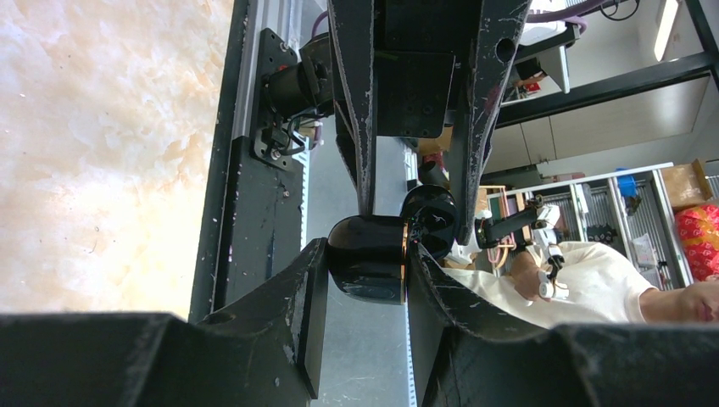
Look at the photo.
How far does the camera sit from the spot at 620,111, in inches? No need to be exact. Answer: Around 157 in.
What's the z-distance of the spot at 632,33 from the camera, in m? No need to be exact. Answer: Around 4.10 m.
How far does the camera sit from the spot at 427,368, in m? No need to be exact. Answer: Around 0.09 m.
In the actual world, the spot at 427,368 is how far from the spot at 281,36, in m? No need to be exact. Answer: Around 0.56 m.
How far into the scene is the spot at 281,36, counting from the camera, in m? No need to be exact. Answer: Around 0.55 m.
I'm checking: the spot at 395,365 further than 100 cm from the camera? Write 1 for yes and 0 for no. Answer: 0
